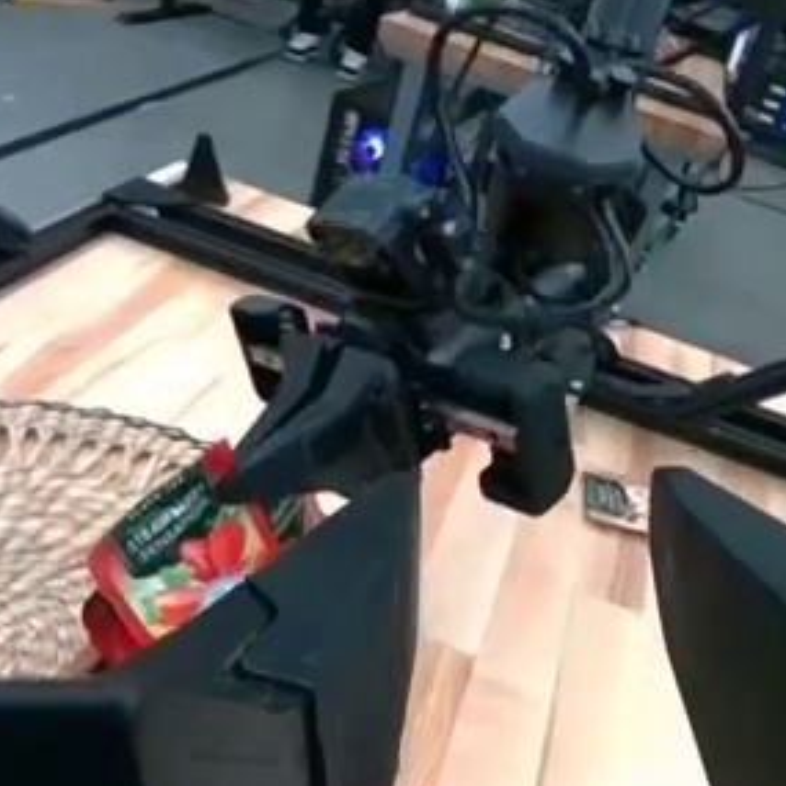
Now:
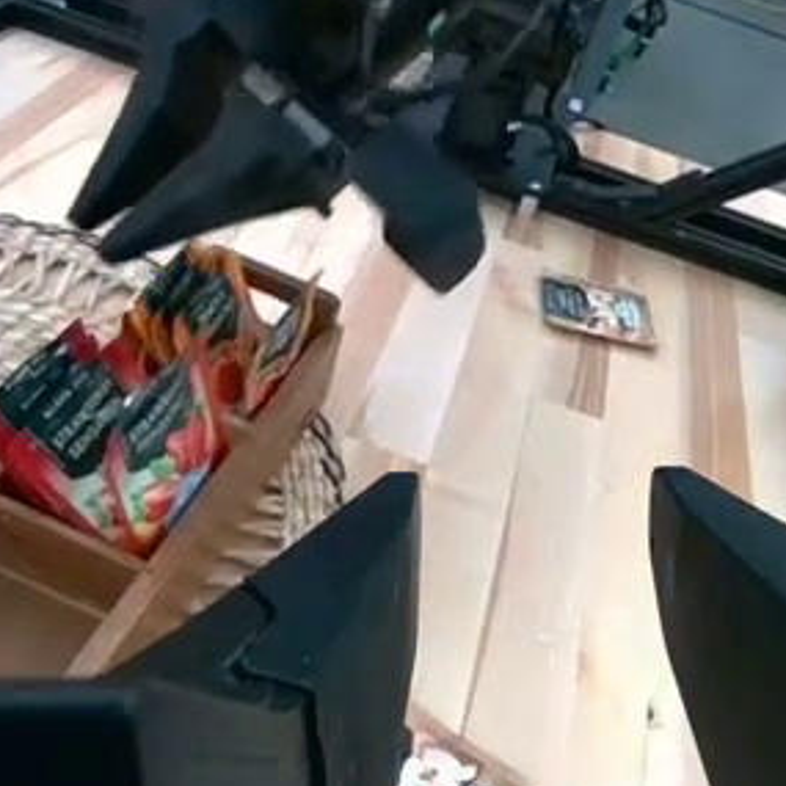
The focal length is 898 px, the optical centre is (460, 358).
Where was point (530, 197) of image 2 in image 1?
[572, 395]
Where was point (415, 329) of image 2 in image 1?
[464, 525]
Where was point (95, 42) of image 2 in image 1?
[182, 248]
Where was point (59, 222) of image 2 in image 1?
[146, 415]
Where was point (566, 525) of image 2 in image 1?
[608, 722]
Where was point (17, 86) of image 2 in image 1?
[112, 287]
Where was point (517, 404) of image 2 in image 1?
[560, 598]
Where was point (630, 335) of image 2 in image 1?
hidden
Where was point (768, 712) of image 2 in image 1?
on the gripper
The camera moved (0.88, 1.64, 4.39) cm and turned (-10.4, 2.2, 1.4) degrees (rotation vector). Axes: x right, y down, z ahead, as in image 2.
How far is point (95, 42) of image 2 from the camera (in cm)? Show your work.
In image 1: (182, 248)
Lens distortion: small
With the camera's turn undone = (182, 248) rotated by (10.4, -2.2, -1.4) degrees = (127, 82)
Parallax in y = 82 - 42 = 40 px
Pixels from centre = 82 - 358 = -276 px
Depth = (focal length * move down - pixels from centre * move ahead) / parallax = (898 * 1.64 - (-276) * 4.39) / 40 = (1472.72 - (-1211.64)) / 40 = 2684.36 / 40 = 67.1 cm
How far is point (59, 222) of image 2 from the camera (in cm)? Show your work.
In image 1: (146, 415)
Lens distortion: small
With the camera's turn undone = (146, 415) rotated by (10.4, -2.2, -1.4) degrees = (105, 259)
Parallax in x = 105 - 59 = 46 px
Pixels from centre = 105 - 460 = -355 px
Depth = (focal length * move right - pixels from centre * move ahead) / parallax = (898 * 0.88 - (-355) * 4.39) / 46 = (790.24 - (-1558.45)) / 46 = 2348.69 / 46 = 51.1 cm
